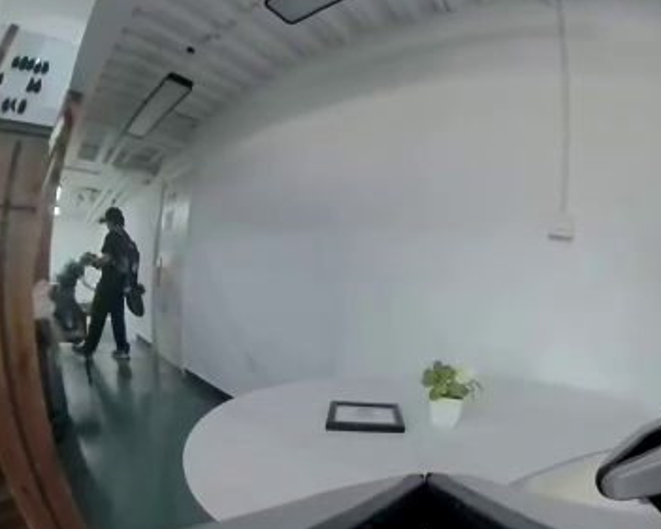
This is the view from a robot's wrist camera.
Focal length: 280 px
- is the surface at <223, 486> nearer to camera compared to the surface at <467, 78>
- yes
- Give the 3D distance separating the surface at <364, 100> and the surface at <405, 287>.
- roughly 1.11 m
- Estimate the distance that separates the surface at <644, 127> and the surface at <467, 78>.
- They're about 0.82 m apart.
- Who's farther from the camera here, the surface at <405, 287> or the surface at <183, 433>?
- Farther: the surface at <183, 433>
